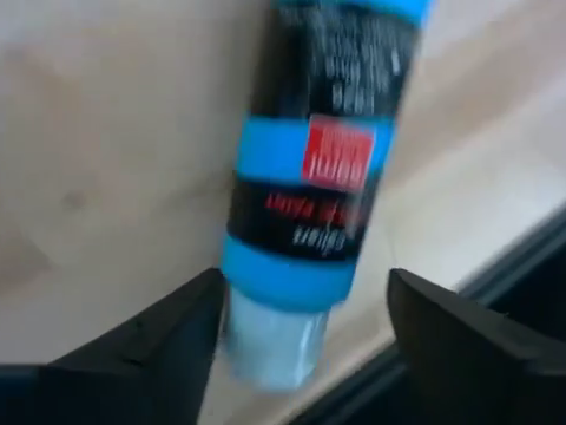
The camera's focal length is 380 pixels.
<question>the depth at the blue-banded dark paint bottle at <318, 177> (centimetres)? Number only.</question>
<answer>7.8</answer>
